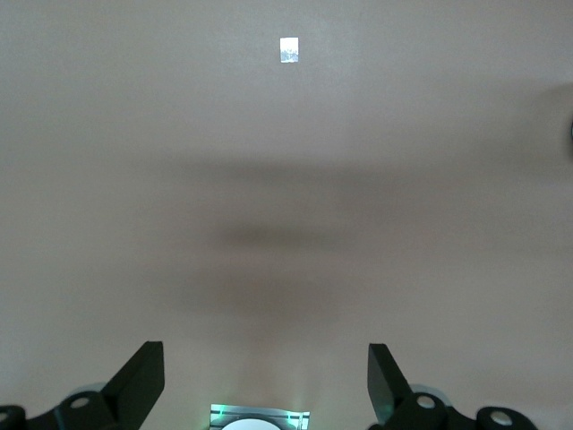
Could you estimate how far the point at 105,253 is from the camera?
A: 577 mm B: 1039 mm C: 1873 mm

A: 577 mm

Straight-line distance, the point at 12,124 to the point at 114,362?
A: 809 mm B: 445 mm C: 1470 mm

B: 445 mm

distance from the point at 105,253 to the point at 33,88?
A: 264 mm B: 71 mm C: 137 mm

A: 264 mm

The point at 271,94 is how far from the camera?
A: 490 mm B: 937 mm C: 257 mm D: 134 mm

A: 490 mm

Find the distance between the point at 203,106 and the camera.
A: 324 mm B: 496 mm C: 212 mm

B: 496 mm

